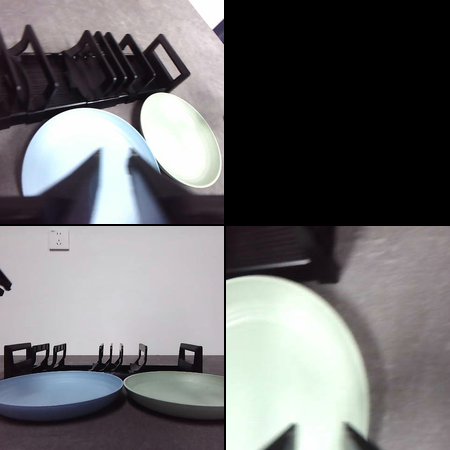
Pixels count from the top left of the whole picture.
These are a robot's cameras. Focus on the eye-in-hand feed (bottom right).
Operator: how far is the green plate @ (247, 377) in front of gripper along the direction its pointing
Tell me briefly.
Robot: Estimated 10.6 cm.
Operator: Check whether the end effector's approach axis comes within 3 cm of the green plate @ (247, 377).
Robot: no
